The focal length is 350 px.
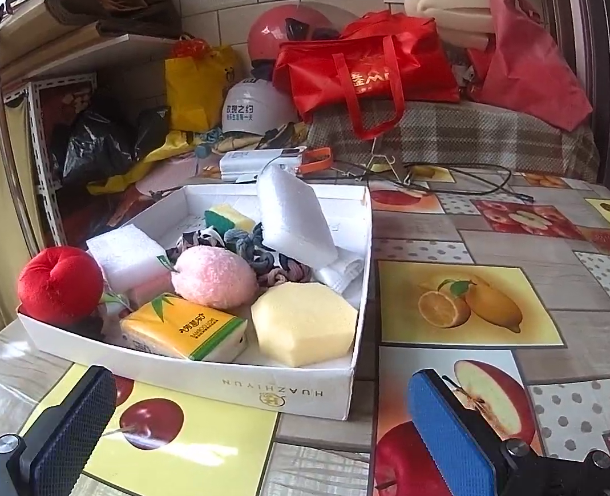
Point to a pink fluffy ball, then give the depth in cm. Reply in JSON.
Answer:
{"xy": [214, 277], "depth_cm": 21.5}

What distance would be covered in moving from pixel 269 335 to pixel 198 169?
70.6 cm

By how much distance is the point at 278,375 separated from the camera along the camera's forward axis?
6.22 inches

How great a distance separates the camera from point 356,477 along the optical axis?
0.14 meters

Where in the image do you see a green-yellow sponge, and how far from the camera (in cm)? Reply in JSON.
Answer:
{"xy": [228, 216], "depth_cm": 33.4}

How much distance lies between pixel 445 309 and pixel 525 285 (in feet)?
0.34

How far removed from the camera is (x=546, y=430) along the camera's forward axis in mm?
152

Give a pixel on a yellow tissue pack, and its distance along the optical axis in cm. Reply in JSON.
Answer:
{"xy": [182, 328], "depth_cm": 19.7}

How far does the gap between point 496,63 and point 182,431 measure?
2.845 feet

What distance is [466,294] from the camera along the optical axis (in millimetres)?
281

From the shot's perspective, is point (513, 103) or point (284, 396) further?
point (513, 103)

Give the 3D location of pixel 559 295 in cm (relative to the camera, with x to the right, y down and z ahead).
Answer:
(24.6, 3.8, 27.0)

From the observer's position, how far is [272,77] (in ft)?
2.55

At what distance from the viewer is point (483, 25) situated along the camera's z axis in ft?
2.15

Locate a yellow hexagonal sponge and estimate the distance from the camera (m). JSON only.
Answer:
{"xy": [303, 322], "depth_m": 0.209}

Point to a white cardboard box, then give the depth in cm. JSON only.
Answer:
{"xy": [295, 395], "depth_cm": 16.4}

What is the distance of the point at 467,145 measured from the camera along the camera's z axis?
715mm

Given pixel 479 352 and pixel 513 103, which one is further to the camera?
pixel 513 103

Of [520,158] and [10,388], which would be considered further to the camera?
[520,158]

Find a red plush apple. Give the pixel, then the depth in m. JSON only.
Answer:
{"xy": [60, 277], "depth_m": 0.193}

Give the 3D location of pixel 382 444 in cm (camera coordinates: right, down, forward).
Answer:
(4.3, 10.1, 16.2)

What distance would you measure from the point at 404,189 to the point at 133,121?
35.55 inches

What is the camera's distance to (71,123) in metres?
0.84
